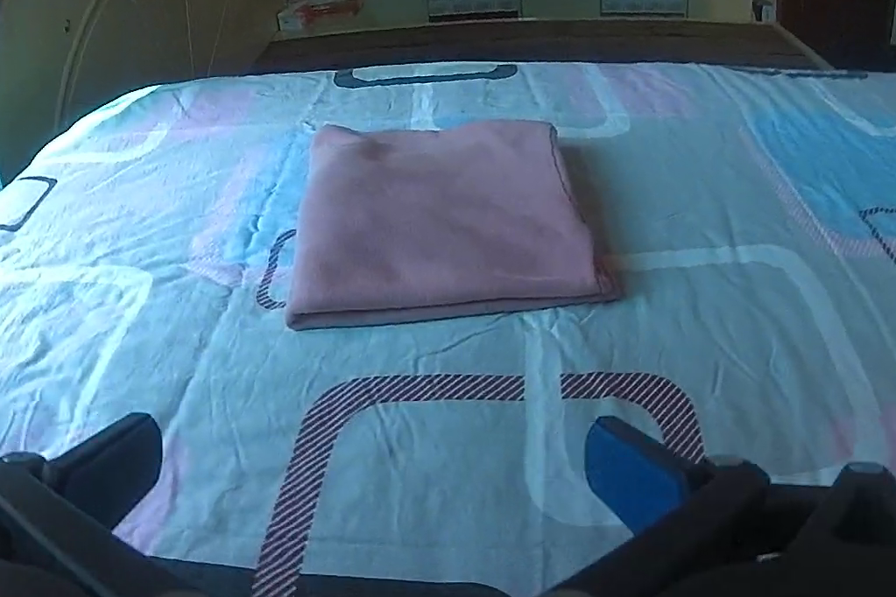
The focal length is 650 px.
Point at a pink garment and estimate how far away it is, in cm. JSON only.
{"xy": [446, 229], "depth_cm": 54.0}
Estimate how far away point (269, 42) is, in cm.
241.2
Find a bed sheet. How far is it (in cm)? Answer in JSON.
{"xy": [700, 286], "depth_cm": 47.5}
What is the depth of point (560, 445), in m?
0.380
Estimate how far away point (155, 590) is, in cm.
6.2
